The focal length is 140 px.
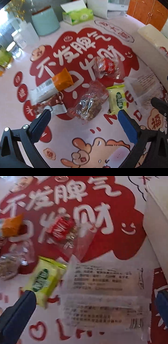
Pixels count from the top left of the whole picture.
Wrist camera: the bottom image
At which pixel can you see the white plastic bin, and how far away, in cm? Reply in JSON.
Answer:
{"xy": [165, 238], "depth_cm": 15.6}

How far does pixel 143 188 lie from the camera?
27.1cm

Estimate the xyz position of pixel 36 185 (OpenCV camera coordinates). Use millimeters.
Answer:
(-128, -191, 323)

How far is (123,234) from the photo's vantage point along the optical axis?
0.755 feet

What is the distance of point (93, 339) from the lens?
17.1cm

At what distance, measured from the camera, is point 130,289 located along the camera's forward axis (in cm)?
15.2

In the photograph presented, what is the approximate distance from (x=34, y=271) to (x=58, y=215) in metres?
0.123

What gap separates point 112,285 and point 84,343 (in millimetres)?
93

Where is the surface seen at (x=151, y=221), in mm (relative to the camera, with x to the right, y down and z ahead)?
(97, -55, 184)

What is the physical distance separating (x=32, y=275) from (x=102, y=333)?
0.131 m

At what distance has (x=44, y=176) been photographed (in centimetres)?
33.8

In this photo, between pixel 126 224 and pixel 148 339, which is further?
pixel 126 224

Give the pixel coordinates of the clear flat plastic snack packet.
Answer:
[105, 294]

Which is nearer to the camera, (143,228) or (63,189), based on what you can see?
(143,228)

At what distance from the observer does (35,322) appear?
0.190 m

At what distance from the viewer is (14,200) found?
1.026 feet

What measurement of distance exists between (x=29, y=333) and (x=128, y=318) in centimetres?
14.4

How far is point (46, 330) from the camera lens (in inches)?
7.23

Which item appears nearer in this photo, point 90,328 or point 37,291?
point 90,328
